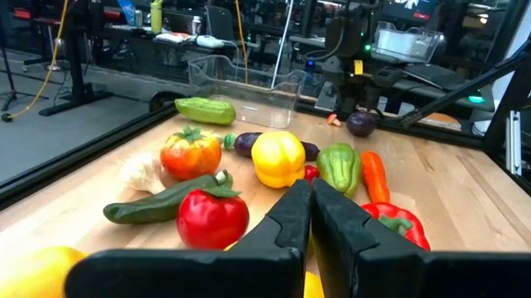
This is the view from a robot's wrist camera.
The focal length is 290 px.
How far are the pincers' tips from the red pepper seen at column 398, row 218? Approximately 19.8 cm.
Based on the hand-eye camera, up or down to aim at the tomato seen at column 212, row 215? Nudge it down.
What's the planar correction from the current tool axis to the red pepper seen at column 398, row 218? Shift 9.7 cm right and 10.8 cm down.
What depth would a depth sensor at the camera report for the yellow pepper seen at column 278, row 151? 40.7 cm from the camera.
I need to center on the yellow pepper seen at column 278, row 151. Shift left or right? I'd say left.
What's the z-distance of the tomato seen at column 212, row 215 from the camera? Around 27.9 cm.
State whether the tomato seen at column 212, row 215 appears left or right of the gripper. Hmm, left.
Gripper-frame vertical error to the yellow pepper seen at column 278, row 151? It's 9.9 cm down in the gripper's frame.
